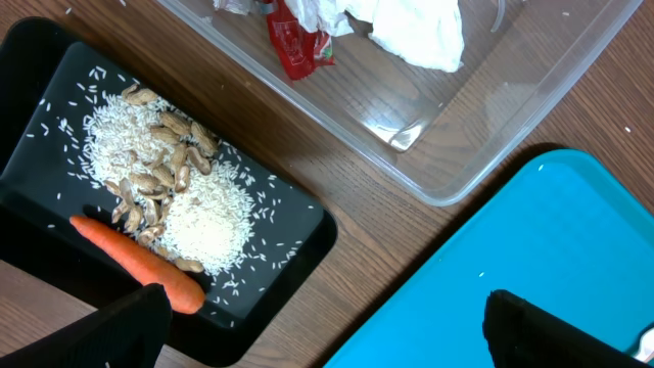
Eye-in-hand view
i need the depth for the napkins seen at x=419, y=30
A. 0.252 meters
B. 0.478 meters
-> A
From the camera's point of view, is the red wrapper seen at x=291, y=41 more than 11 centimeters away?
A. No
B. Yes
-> B
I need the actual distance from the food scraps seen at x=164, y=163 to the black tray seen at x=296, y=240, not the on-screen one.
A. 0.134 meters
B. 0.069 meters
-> A
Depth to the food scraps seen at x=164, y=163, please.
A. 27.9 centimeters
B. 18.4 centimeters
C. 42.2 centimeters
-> A
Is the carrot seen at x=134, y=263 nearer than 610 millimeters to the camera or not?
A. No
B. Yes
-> B
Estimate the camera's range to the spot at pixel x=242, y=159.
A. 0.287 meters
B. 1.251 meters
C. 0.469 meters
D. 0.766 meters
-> A
